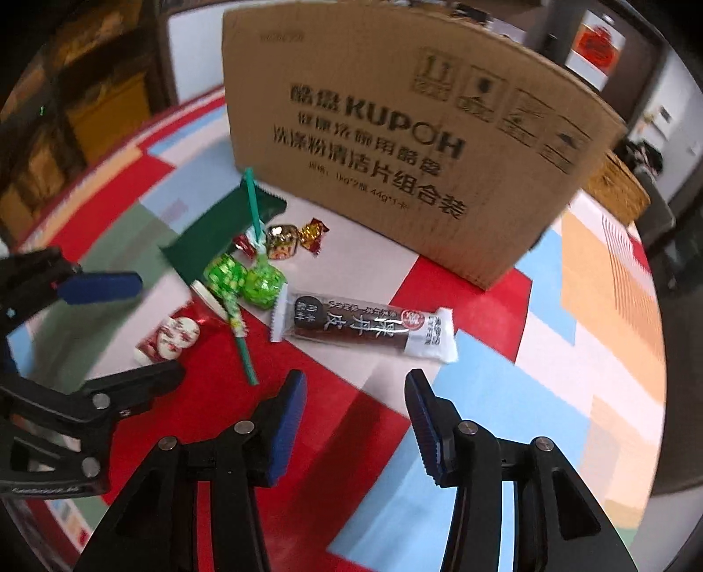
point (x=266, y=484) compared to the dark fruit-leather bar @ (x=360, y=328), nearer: point (x=266, y=484)
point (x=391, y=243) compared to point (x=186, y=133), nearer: point (x=391, y=243)
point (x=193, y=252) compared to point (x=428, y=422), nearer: point (x=428, y=422)
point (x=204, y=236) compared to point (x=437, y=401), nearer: point (x=437, y=401)
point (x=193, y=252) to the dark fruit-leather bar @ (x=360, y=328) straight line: 0.12 m
